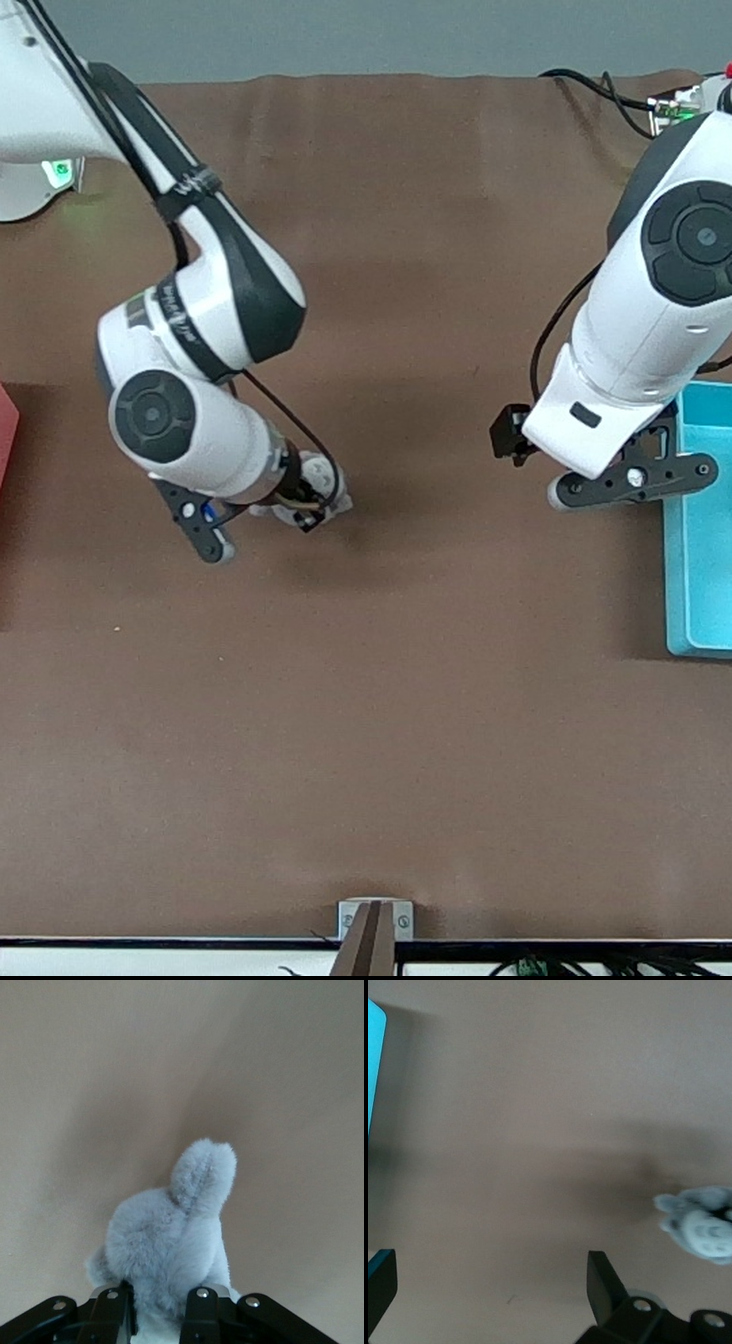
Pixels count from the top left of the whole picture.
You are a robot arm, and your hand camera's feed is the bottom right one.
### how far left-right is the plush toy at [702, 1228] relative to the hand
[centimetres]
19.4 cm right.

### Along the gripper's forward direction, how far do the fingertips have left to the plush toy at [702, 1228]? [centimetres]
That'd be 14.5 cm.

